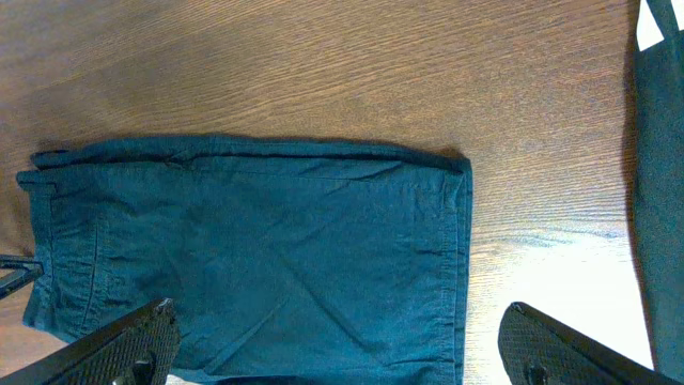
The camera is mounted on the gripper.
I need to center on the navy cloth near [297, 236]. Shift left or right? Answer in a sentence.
Relative to my fingers, the navy cloth near [297, 236] is on my left.

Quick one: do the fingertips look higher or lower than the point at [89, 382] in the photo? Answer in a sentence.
The fingertips are higher in the photo.

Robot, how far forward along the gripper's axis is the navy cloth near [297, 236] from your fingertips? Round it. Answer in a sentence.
Depth-wise, along the approach, the navy cloth near [297, 236] lies in front of the fingers by 23cm.

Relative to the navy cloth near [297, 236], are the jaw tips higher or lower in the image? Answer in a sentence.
The jaw tips are lower in the image.

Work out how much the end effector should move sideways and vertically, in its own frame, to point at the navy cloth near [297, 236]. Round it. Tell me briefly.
It's 4cm left and 12cm down.

